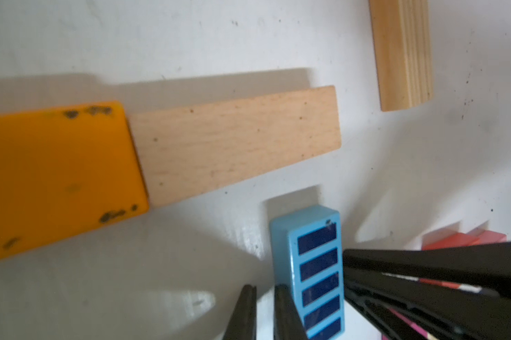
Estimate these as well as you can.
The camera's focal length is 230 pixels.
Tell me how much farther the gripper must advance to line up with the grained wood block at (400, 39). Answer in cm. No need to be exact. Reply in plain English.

For the fingertips to be even with the grained wood block at (400, 39), the arm must advance 6 cm.

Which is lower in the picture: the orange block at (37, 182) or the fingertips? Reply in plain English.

In the picture, the fingertips appear lower than the orange block at (37, 182).

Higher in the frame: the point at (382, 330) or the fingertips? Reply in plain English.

In the frame, the fingertips appear higher than the point at (382, 330).

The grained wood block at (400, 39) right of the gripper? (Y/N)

Y

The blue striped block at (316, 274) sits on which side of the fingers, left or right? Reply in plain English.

Compared with the jaws, the blue striped block at (316, 274) is off to the right.

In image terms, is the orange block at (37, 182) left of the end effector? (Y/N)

Y

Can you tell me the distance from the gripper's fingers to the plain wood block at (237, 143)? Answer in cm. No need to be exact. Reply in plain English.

Measured from the fingertips, the plain wood block at (237, 143) is 6 cm away.

